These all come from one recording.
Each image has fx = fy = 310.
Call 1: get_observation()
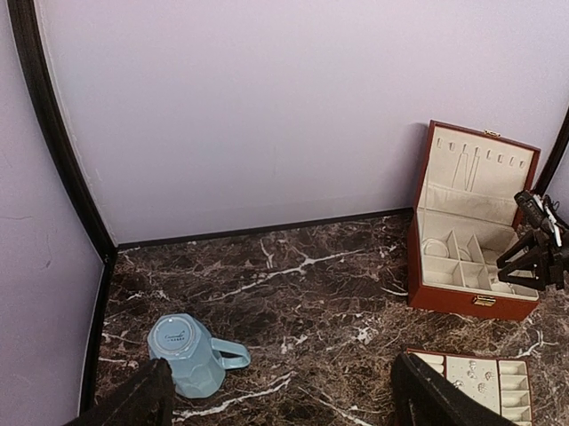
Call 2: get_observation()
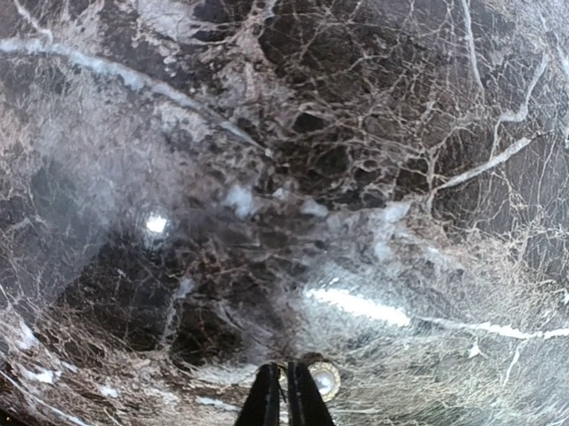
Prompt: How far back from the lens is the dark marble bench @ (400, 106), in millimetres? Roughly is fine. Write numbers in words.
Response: Seventy-four millimetres.

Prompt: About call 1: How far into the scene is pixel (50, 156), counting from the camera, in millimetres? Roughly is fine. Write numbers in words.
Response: Three hundred ninety-four millimetres.

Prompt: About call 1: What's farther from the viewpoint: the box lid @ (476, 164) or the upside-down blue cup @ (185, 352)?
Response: The box lid.

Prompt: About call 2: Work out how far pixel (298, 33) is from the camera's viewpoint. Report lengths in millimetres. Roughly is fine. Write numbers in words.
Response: Sixty-seven millimetres.

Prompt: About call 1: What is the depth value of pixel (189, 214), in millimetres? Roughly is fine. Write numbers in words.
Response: Five hundred sixty millimetres.

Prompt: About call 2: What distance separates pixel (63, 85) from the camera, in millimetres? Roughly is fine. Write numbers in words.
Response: Sixty-five millimetres.

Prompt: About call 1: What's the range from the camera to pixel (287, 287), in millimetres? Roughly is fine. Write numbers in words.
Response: Four hundred seventy-seven millimetres.

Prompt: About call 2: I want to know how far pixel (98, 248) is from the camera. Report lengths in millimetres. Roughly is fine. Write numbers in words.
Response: Eighty-one millimetres.

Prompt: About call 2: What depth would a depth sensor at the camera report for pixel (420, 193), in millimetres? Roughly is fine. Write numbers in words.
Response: Eighty-three millimetres.

